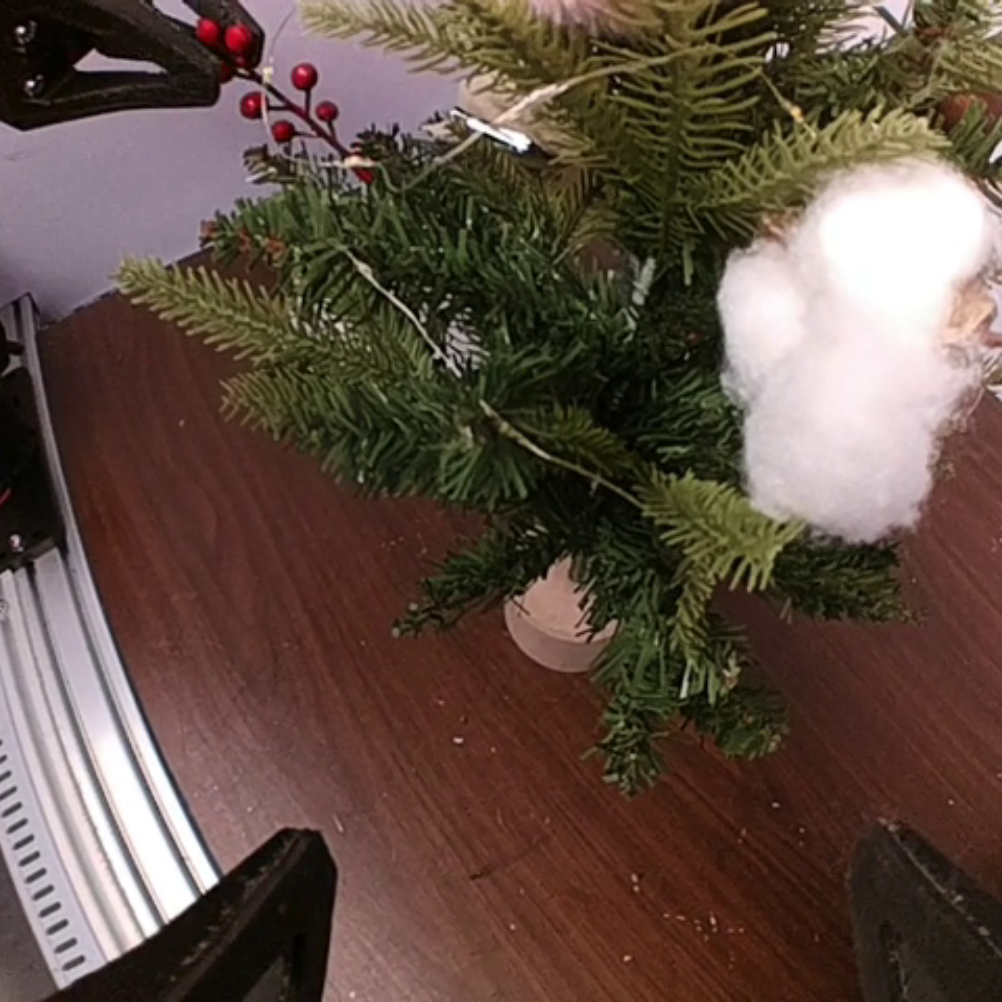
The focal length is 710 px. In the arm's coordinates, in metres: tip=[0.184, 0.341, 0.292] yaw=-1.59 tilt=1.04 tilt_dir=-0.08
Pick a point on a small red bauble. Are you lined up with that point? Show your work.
Small red bauble: at (241, 40)
Where the gripper would land if lowered straight down: (537, 920)
Gap right in the image ≈ -0.100 m
Gap up in the image ≈ 0.183 m
Image right, in the arm's axes = (cos(yaw), sin(yaw)) = (cos(-1.59), sin(-1.59)) = (-0.019, -1.000)
Image up, in the arm's axes = (-sin(yaw), cos(yaw)) = (1.000, -0.019)
Move = gap right × image right + gap up × image up = -0.100 × (-0.019, -1.000) + 0.183 × (1.000, -0.019) = (0.185, 0.097) m
Target = tip + move = (0.184, 0.341) + (0.185, 0.097) = (0.369, 0.438) m
Length of the move = √(0.185² + 0.097²) = 0.209 m
Lined up (within 0.02 m)? 0.209 ≥ 0.02, so no
